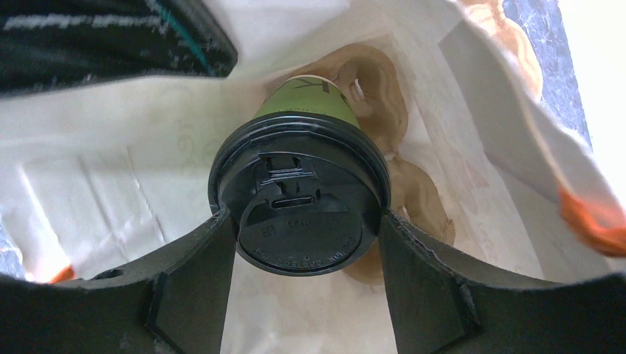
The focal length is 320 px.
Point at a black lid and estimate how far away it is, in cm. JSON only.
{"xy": [298, 180], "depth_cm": 13.0}
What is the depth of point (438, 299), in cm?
7.8
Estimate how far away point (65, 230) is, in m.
0.270
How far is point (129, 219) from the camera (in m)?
0.284
